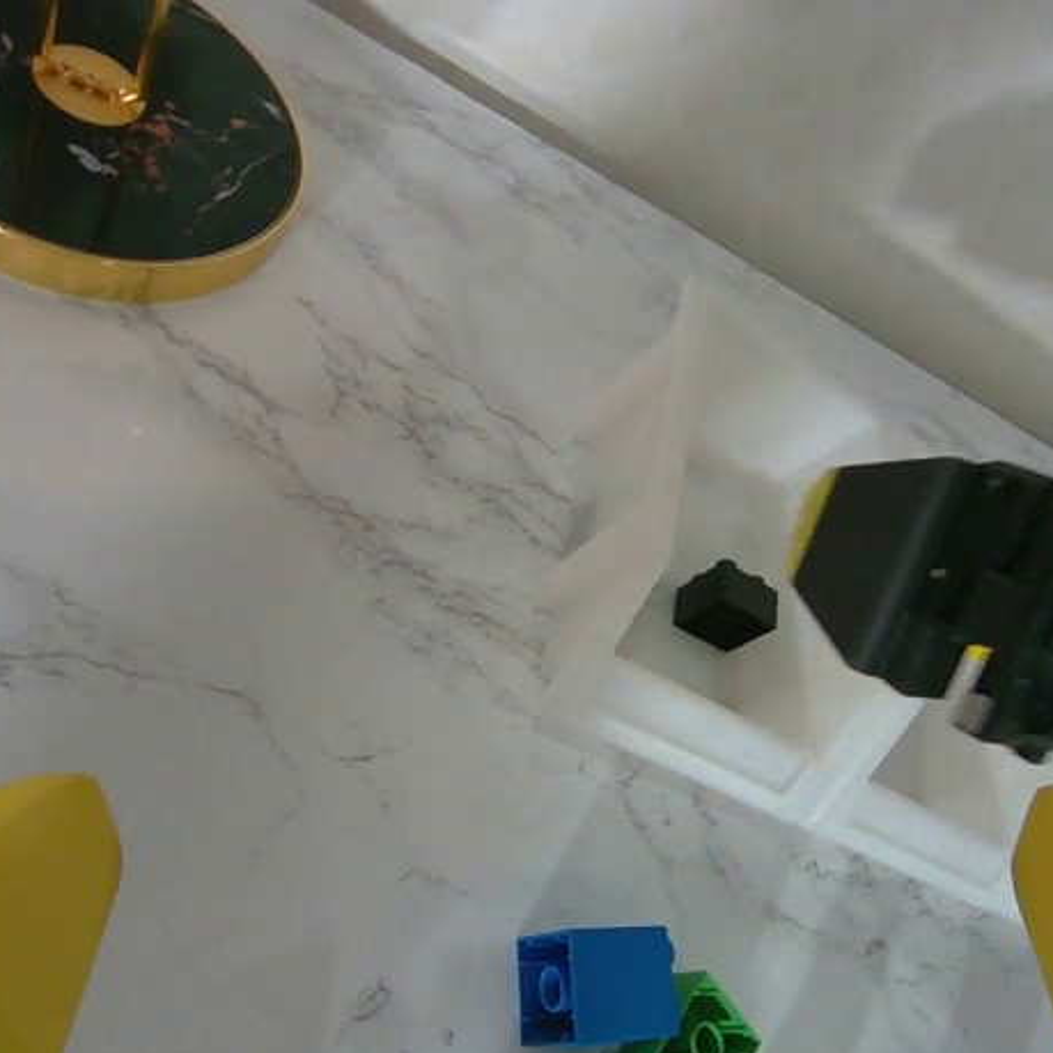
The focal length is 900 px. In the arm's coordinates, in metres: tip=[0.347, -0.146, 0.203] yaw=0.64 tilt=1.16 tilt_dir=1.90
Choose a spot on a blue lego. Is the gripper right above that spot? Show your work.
Blue lego: at (593, 985)
Going straight down, the gripper lands at: (151, 970)
Error right in the picture ≈ 0.118 m
Error up in the picture ≈ 0.002 m
Picture right, in the arm's axes = (cos(yaw), sin(yaw)) = (cos(0.64), sin(0.64)) = (0.802, 0.597)
Picture up, in the arm's axes = (-sin(yaw), cos(yaw)) = (-0.597, 0.802)
Move = error right * picture right + error up * picture up = 0.118 * (0.802, 0.597) + 0.002 * (-0.597, 0.802) = (0.093, 0.072) m
Goal = tip + move = (0.347, -0.146) + (0.093, 0.072) = (0.440, -0.074) m
Distance to move = sqrt(0.093^2 + 0.072^2) = 0.118 m
Lined up (within 0.02 m)? 0.118 >= 0.02, so no
